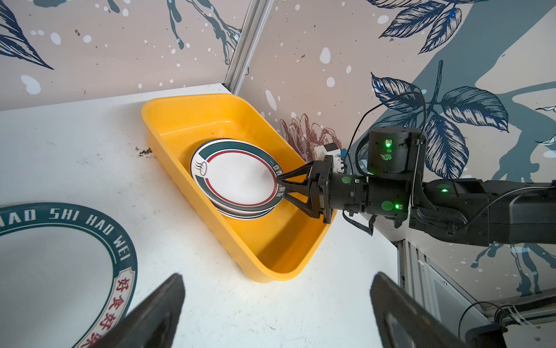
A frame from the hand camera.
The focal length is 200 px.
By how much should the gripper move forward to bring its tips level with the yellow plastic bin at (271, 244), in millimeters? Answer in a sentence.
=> Looking down the gripper's axis, the fingertips are behind the yellow plastic bin by 201 mm.
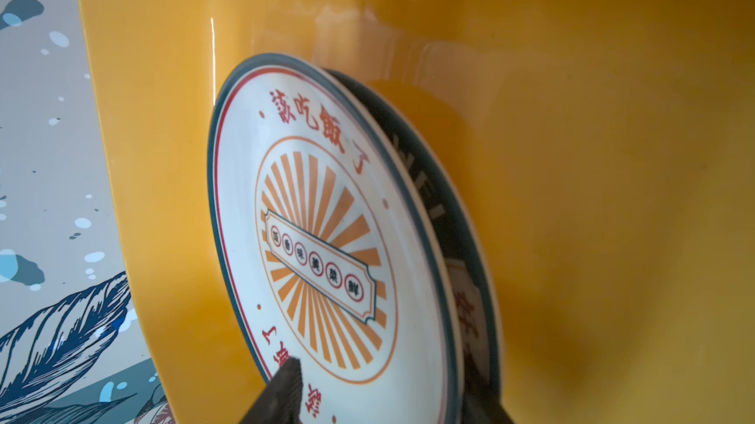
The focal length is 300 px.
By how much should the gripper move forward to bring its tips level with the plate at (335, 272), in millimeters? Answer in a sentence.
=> Looking down the gripper's axis, the fingertips are behind the plate at (335, 272) by 29 mm.
